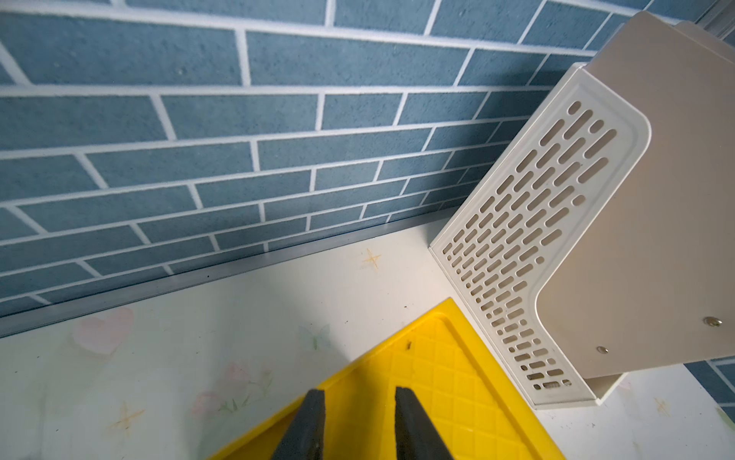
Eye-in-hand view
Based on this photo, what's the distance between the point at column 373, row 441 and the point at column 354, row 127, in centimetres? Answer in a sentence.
Between the point at column 373, row 441 and the point at column 354, row 127, the distance is 25.6 centimetres.
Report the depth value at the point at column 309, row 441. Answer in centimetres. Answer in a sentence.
Measured from the camera, the point at column 309, row 441 is 6.9 centimetres away.
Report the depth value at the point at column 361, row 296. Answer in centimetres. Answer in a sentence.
From where the picture was taken, the point at column 361, row 296 is about 36.9 centimetres away.
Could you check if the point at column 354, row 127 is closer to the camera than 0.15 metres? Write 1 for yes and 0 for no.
0
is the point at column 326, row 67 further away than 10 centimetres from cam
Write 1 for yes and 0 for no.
1
